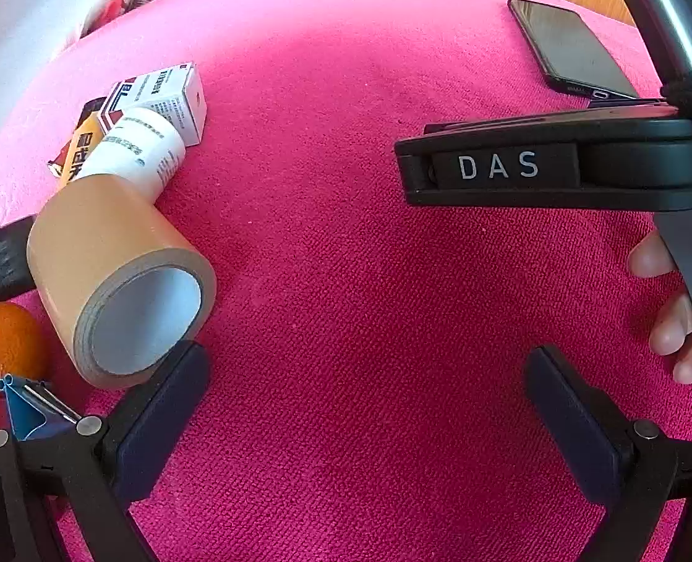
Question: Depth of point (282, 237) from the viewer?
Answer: 14.0 centimetres

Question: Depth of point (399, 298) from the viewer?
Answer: 12.5 centimetres

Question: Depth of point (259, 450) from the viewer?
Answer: 10.2 centimetres

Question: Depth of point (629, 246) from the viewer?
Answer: 12.7 centimetres

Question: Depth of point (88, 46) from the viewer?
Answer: 26.5 centimetres

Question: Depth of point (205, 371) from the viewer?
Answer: 10.9 centimetres

